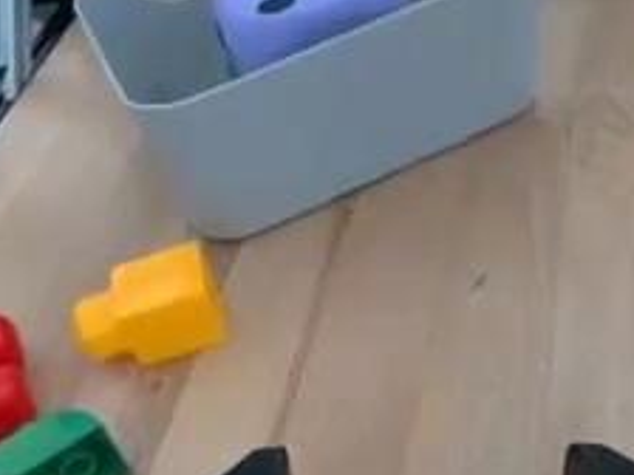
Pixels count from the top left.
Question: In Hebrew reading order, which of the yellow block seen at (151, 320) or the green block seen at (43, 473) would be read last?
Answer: The green block

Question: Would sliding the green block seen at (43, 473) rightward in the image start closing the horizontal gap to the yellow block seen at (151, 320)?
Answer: Yes

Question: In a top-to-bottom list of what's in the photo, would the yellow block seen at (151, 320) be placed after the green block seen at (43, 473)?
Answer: No

